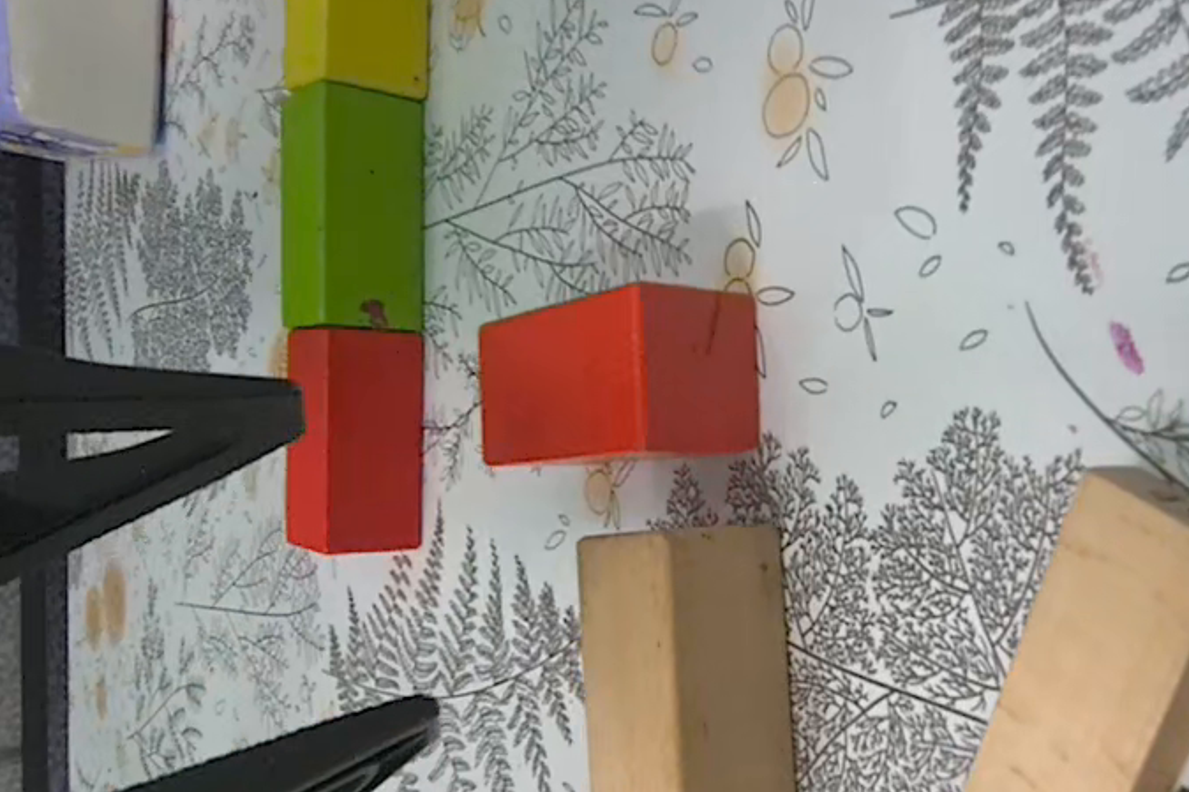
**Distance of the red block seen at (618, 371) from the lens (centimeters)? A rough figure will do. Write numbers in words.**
Twenty-two centimetres

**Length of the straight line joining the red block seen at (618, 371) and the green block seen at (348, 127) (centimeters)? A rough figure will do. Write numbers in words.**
Fifteen centimetres

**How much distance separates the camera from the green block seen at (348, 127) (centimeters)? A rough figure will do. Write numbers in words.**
Thirty-two centimetres

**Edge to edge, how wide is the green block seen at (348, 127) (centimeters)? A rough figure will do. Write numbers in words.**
Four centimetres

